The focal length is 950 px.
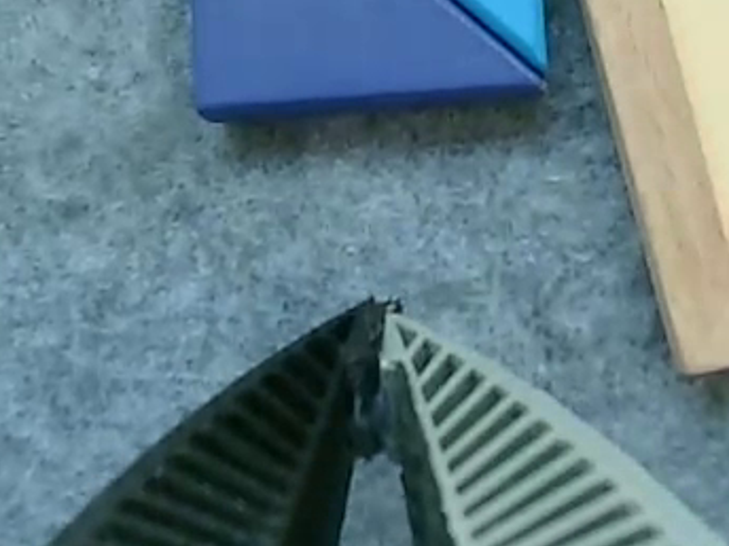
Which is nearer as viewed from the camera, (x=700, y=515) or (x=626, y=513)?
(x=626, y=513)

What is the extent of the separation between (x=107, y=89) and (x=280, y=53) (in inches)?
1.20

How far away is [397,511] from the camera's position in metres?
0.134

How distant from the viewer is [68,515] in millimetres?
144

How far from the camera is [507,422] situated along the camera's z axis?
101 mm

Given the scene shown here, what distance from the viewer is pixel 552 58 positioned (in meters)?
0.129

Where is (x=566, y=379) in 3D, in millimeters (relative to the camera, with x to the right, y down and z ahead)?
(27, 14, 129)

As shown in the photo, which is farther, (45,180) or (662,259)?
(45,180)

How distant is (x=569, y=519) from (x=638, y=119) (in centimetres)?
5.4

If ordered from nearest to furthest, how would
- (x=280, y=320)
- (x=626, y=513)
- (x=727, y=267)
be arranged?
(x=626, y=513), (x=727, y=267), (x=280, y=320)

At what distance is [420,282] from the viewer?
0.436 ft

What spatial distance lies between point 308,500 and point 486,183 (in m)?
0.052

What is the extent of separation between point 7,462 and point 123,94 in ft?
0.183

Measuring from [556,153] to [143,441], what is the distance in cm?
7.1

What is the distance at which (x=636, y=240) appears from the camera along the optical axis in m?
0.127

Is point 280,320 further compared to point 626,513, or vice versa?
point 280,320

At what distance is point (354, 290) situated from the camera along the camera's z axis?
135 mm

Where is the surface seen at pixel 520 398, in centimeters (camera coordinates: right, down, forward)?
(1.7, 1.4, 10.4)

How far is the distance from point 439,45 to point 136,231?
5.2cm

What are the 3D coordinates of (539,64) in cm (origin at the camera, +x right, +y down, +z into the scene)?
(2.3, -2.7, 12.1)

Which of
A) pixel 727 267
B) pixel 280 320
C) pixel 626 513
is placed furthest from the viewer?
pixel 280 320

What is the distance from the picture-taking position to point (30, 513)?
0.145 metres

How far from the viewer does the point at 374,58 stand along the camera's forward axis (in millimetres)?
124
